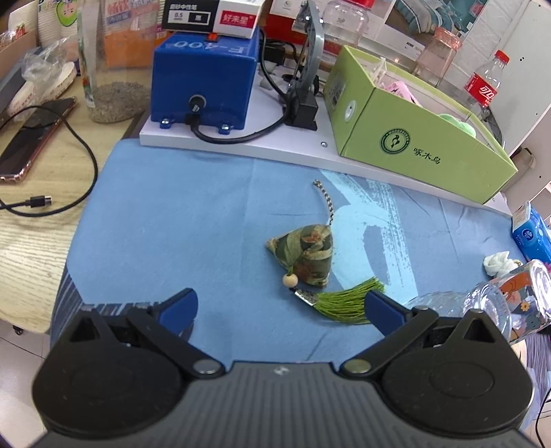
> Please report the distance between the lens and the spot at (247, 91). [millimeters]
Looks like 212 mm.
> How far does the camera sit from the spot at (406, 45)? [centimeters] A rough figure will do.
It's roughly 38 cm from the lens.
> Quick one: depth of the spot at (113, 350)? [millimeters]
That's 55 mm.
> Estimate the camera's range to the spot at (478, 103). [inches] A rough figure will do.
Depth: 14 in.
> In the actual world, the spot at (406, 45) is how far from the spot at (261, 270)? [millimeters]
It's about 521 mm.
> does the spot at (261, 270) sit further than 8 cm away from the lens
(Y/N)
Y.
